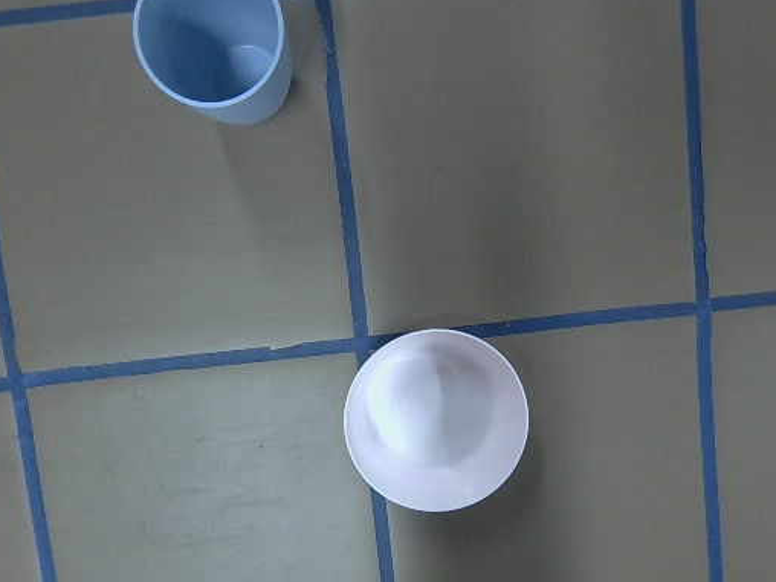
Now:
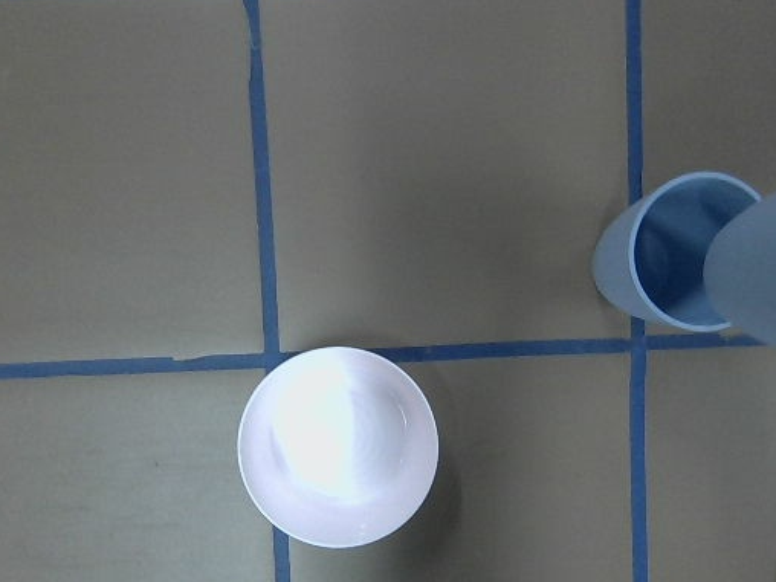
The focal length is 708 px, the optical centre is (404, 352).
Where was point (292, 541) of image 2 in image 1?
[392, 508]
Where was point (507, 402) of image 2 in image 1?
[583, 368]
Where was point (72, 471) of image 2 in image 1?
[184, 457]
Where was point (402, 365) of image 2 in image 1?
[489, 341]
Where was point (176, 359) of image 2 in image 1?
[273, 349]
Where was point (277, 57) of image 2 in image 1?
[350, 54]
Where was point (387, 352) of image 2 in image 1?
[470, 329]
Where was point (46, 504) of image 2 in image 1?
[162, 490]
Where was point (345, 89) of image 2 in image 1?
[417, 81]
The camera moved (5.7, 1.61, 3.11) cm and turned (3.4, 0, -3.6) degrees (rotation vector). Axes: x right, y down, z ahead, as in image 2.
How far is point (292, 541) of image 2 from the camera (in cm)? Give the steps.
Same point in image 1: (392, 508)
Lens distortion: small
With the camera's turn undone = (392, 508) rotated by (-3.4, 0, 3.6) degrees = (381, 552)
Shift in x = 381 - 292 = 89 px
Pixels from centre = 381 - 404 = -23 px
Depth = (focal length × move right - pixels from centre × move ahead) / shift = (708 × 5.7 - (-23) × 3.11) / 89 = (4035.6 - (-71.53)) / 89 = 4107.13 / 89 = 46.1 cm
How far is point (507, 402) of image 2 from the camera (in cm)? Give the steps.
Same point in image 1: (583, 368)
Lens distortion: small
With the camera's turn undone = (583, 368) rotated by (-3.4, 0, 3.6) degrees = (581, 421)
Shift in x = 581 - 507 = 74 px
Pixels from centre = 581 - 404 = 177 px
Depth = (focal length × move right - pixels from centre × move ahead) / shift = (708 × 5.7 - 177 × 3.11) / 74 = (4035.6 - 550.47) / 74 = 3485.13 / 74 = 47.1 cm
